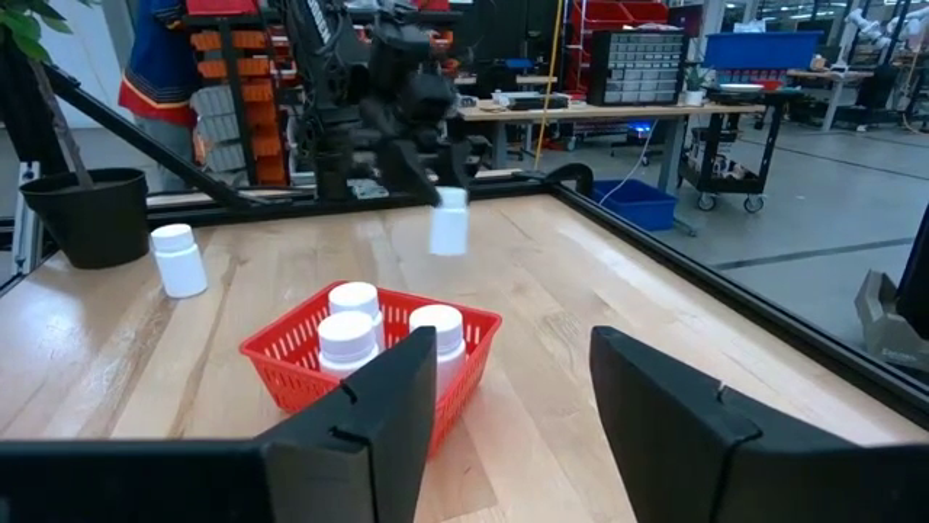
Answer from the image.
Which would be the incorrect pick if the instruction was 'take the one on the left in this view', the white cap at [346, 327] or the bottle at [179, 260]?
[A] the bottle [B] the white cap
Answer: [B] the white cap
If you listed the objects in the order a Hebrew reader scans a line, which comes first, the white cap at [346, 327] or the bottle at [179, 260]?
[A] the bottle [B] the white cap
Answer: [B] the white cap
After exchanging the positions of the bottle at [179, 260] and the white cap at [346, 327], would the camera see the white cap at [346, 327] as the more distant of the two?
[A] yes [B] no
Answer: [A] yes
Suppose a radar at the camera lens pinged once. Would the echo off the white cap at [346, 327] arrive after the echo off the bottle at [179, 260]?
[A] yes [B] no
Answer: [B] no
